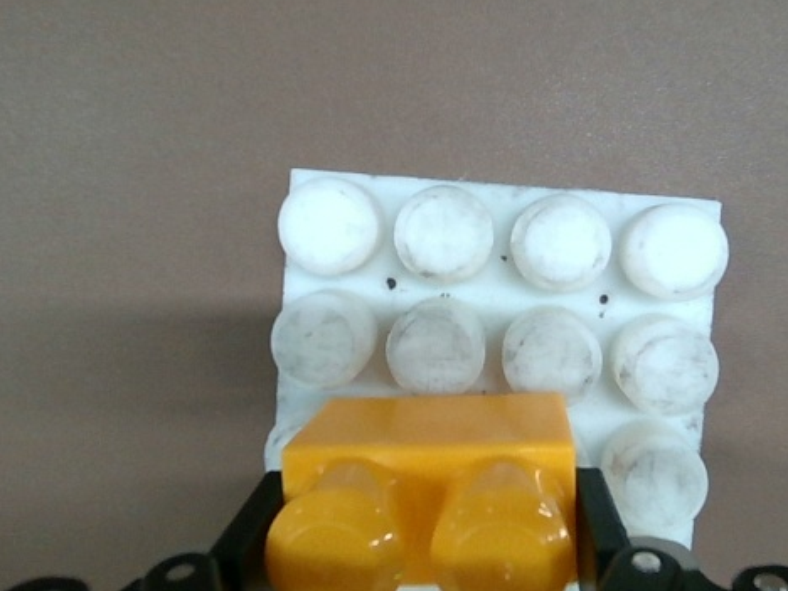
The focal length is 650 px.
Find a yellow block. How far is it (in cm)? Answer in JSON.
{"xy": [409, 490], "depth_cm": 13.5}
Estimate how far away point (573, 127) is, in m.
0.196
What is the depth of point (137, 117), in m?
0.197
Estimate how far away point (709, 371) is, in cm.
17.1
